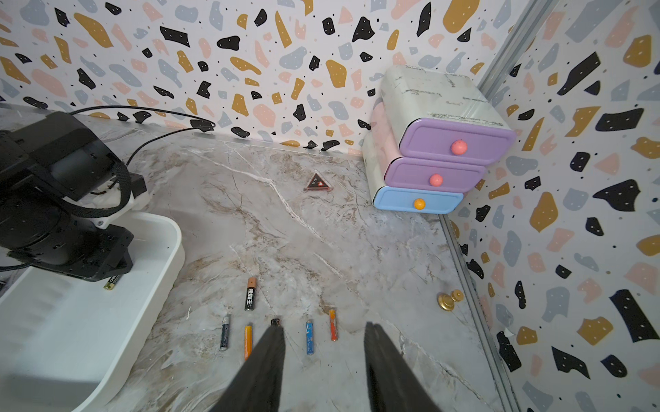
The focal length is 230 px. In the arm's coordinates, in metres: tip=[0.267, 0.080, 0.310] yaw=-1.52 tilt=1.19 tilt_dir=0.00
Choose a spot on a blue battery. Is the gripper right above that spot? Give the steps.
Blue battery: pixel (308, 327)
Going straight down, the gripper lands at: (299, 397)
Error right in the picture ≈ 0.006 m
Error up in the picture ≈ 0.082 m
Picture right, in the arm's axes = (cos(yaw), sin(yaw)) = (cos(-1.52), sin(-1.52)) = (0.051, -0.999)
Picture up, in the arm's axes = (-sin(yaw), cos(yaw)) = (0.999, 0.051)
Move = error right × picture right + error up × picture up = 0.006 × (0.051, -0.999) + 0.082 × (0.999, 0.051) = (0.082, -0.002) m
Goal = tip + move = (0.267, 0.080) + (0.082, -0.002) = (0.349, 0.078) m
Distance to move = √(0.082² + (-0.002)²) = 0.082 m
Lined up (within 0.02 m)? 0.082 ≥ 0.02, so no
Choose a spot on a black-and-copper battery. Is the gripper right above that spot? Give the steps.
Black-and-copper battery: pixel (253, 279)
Going straight down, the gripper lands at: (299, 397)
Error right in the picture ≈ -0.091 m
Error up in the picture ≈ 0.145 m
Picture right, in the arm's axes = (cos(yaw), sin(yaw)) = (cos(-1.52), sin(-1.52)) = (0.051, -0.999)
Picture up, in the arm's axes = (-sin(yaw), cos(yaw)) = (0.999, 0.051)
Move = error right × picture right + error up × picture up = -0.091 × (0.051, -0.999) + 0.145 × (0.999, 0.051) = (0.140, 0.098) m
Goal = tip + move = (0.267, 0.080) + (0.140, 0.098) = (0.407, 0.178) m
Distance to move = √(0.140² + 0.098²) = 0.171 m
Lined up (within 0.02 m)? 0.171 ≥ 0.02, so no
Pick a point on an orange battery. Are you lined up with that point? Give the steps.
Orange battery: pixel (333, 321)
Going straight down, the gripper lands at: (299, 397)
Error right in the picture ≈ 0.047 m
Error up in the picture ≈ 0.092 m
Picture right, in the arm's axes = (cos(yaw), sin(yaw)) = (cos(-1.52), sin(-1.52)) = (0.051, -0.999)
Picture up, in the arm's axes = (-sin(yaw), cos(yaw)) = (0.999, 0.051)
Move = error right × picture right + error up × picture up = 0.047 × (0.051, -0.999) + 0.092 × (0.999, 0.051) = (0.094, -0.042) m
Goal = tip + move = (0.267, 0.080) + (0.094, -0.042) = (0.361, 0.038) m
Distance to move = √(0.094² + (-0.042)²) = 0.103 m
Lined up (within 0.02 m)? 0.103 ≥ 0.02, so no
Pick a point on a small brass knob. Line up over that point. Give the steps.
Small brass knob: pixel (445, 299)
Going straight down, the gripper lands at: (299, 397)
Error right in the picture ≈ 0.251 m
Error up in the picture ≈ 0.135 m
Picture right, in the arm's axes = (cos(yaw), sin(yaw)) = (cos(-1.52), sin(-1.52)) = (0.051, -0.999)
Picture up, in the arm's axes = (-sin(yaw), cos(yaw)) = (0.999, 0.051)
Move = error right × picture right + error up × picture up = 0.251 × (0.051, -0.999) + 0.135 × (0.999, 0.051) = (0.148, -0.244) m
Goal = tip + move = (0.267, 0.080) + (0.148, -0.244) = (0.415, -0.164) m
Distance to move = √(0.148² + (-0.244)²) = 0.285 m
Lined up before the move (within 0.02 m)? 0.285 ≥ 0.02, so no
